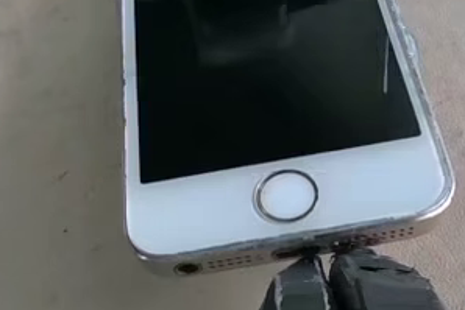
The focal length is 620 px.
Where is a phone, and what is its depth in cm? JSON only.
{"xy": [281, 139], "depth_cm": 11.0}
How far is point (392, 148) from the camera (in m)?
0.11
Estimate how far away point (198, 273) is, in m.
0.11
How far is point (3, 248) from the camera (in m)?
0.13
